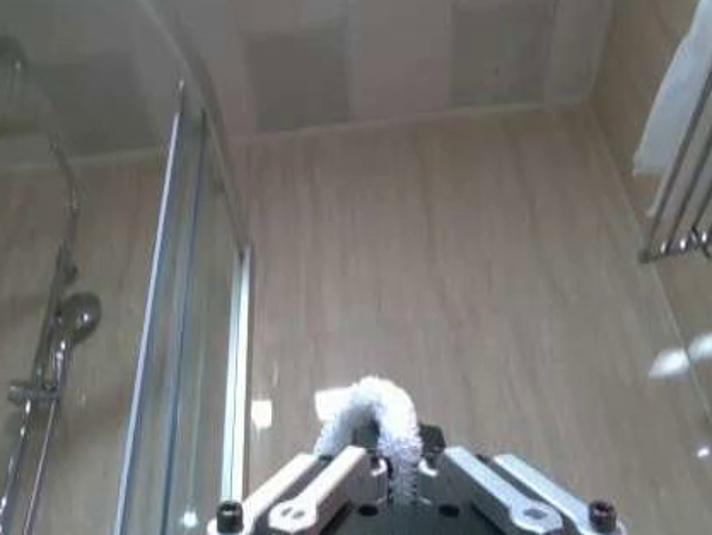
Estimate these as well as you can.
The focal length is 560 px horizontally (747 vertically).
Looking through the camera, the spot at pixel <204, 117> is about 112.9 cm away.
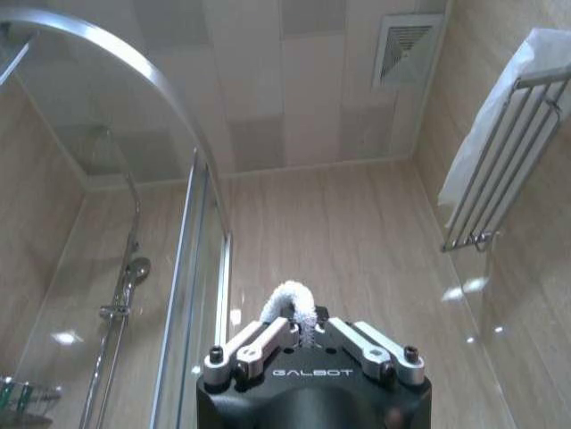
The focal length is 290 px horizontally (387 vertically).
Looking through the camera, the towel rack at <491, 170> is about 82.0 cm away.
